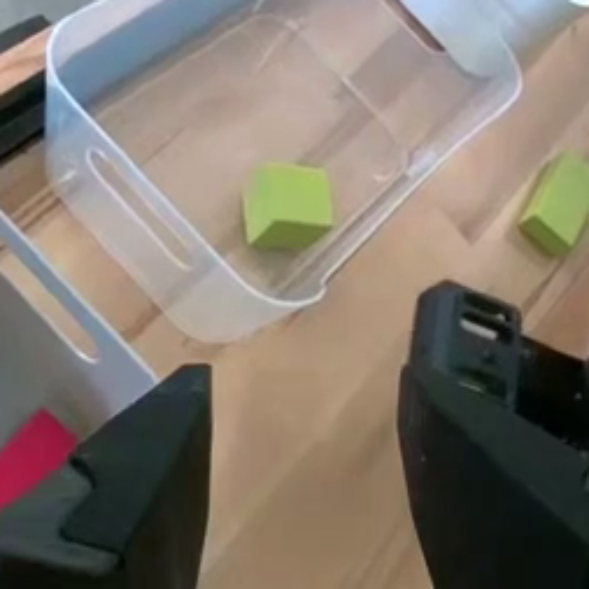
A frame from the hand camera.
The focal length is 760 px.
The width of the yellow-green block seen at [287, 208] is 43mm.
